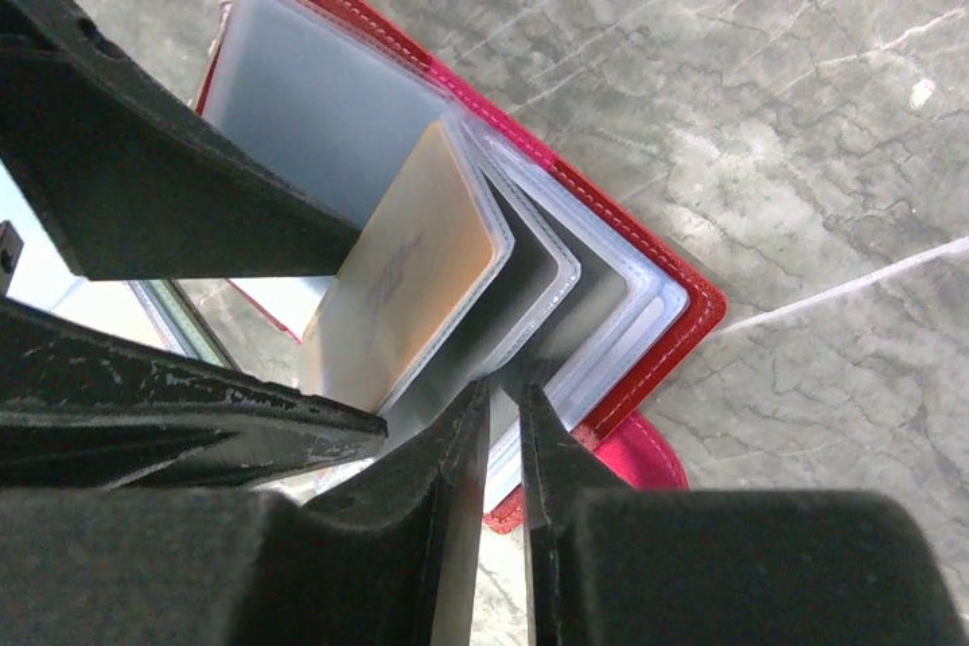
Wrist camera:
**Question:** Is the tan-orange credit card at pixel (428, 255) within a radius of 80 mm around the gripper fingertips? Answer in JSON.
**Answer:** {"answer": true}

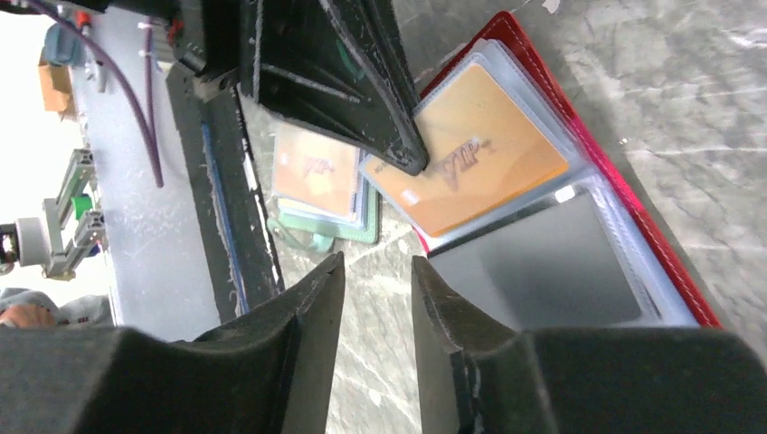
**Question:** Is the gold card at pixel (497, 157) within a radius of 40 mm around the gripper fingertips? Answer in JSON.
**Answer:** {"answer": false}

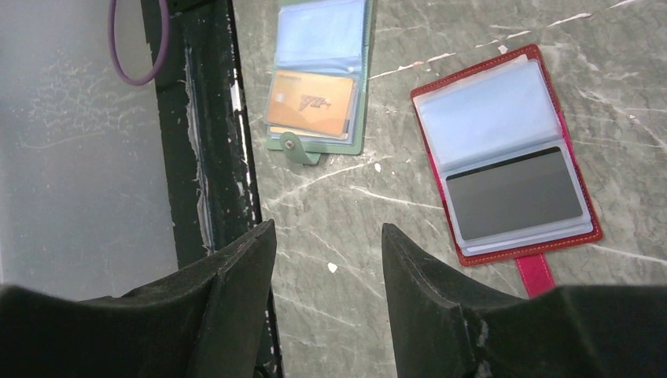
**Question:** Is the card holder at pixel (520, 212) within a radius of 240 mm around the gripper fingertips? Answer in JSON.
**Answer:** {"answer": true}

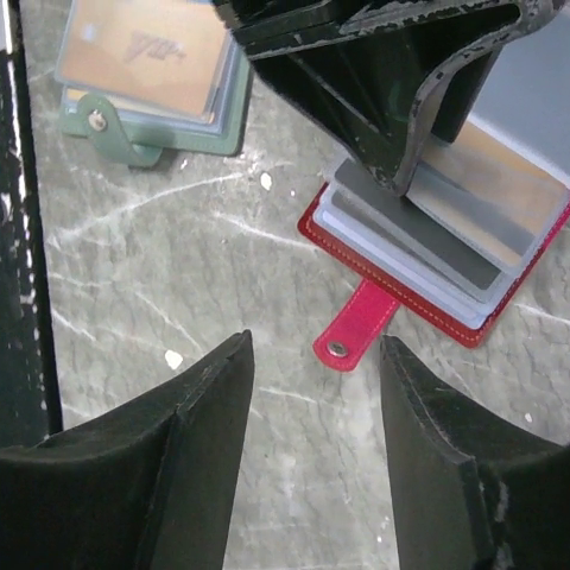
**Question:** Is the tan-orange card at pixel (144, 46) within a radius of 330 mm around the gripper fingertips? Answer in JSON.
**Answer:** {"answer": true}

